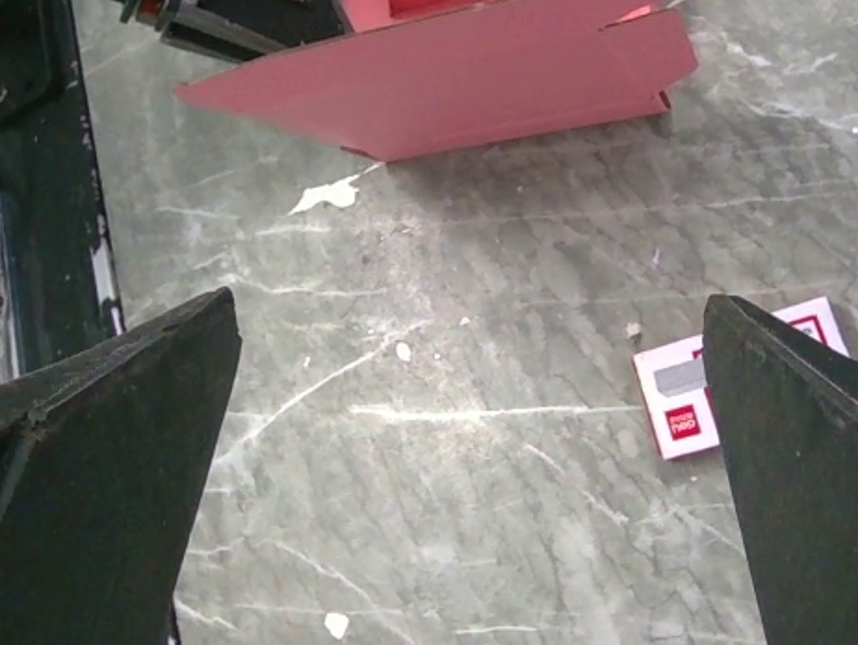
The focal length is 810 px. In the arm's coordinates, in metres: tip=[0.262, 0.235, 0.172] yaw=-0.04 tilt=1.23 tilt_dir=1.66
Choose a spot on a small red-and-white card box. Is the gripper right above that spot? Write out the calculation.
Small red-and-white card box: at (669, 367)
Where the gripper would land: (641, 403)
Gap right in the image: about 0.013 m
Gap up in the image: about 0.011 m
Image right, in the arm's axes = (cos(yaw), sin(yaw)) = (cos(-0.04), sin(-0.04)) = (0.999, -0.040)
Image up, in the arm's axes = (-sin(yaw), cos(yaw)) = (0.040, 0.999)
Move = gap right * image right + gap up * image up = 0.013 * (0.999, -0.040) + 0.011 * (0.040, 0.999) = (0.013, 0.010) m
Goal = tip + move = (0.262, 0.235) + (0.013, 0.010) = (0.275, 0.245) m
Distance to move = sqrt(0.013^2 + 0.010^2) = 0.016 m
Lined up (within 0.02 m)? 0.016 < 0.02, so yes
